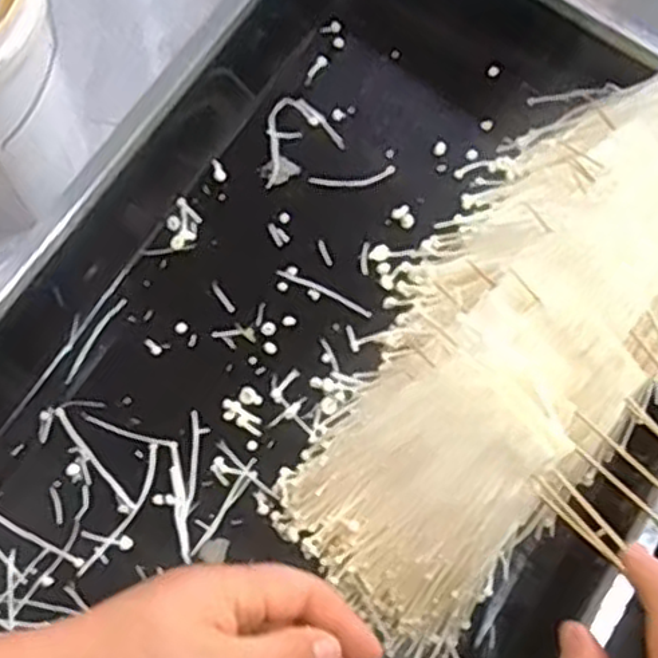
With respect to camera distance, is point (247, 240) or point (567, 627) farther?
point (247, 240)

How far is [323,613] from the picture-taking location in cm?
36.1

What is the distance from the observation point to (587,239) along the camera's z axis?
51.1cm

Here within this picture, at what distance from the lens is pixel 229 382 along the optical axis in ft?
1.757

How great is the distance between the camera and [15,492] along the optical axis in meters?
0.502

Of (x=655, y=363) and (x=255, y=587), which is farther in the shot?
(x=655, y=363)

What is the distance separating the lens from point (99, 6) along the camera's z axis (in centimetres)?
161.2

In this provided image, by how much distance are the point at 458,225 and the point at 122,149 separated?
0.219 m

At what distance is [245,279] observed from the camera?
22.30 inches

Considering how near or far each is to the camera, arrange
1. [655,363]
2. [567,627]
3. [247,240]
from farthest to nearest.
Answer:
1. [247,240]
2. [655,363]
3. [567,627]

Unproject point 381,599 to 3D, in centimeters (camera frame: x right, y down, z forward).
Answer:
(3.1, 16.0, 46.5)

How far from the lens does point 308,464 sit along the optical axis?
0.497 meters

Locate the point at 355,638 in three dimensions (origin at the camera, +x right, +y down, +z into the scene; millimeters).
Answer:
(12, 143, 361)

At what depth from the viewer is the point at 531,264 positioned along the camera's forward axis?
51.1 cm

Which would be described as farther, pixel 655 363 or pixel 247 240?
pixel 247 240

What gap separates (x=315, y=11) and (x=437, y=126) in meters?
0.123

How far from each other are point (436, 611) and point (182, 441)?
0.188 metres

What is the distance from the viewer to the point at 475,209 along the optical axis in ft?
1.935

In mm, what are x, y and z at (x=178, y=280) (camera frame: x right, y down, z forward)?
(-98, -26, 566)

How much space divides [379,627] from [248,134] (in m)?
0.344

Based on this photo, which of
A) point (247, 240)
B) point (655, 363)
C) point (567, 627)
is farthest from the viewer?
point (247, 240)

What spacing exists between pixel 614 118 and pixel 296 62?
0.729 feet

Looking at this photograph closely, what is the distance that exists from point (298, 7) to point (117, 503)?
0.375 meters
